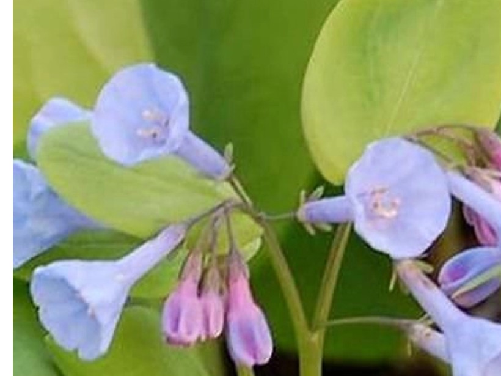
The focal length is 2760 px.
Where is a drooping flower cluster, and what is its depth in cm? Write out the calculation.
Location: (106, 286)
Edges: (65, 99), (178, 344)
Size in pixels = √((178 − 65)² + (344 − 99)²) = 270 px
True size ≈ 4.0 cm
Distance from the camera = focal length × true size / size in pixels = 2760 × 4.0 / 270 = 40.9 cm
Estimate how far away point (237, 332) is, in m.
0.411
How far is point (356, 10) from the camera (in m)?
0.433
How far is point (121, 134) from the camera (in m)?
0.399
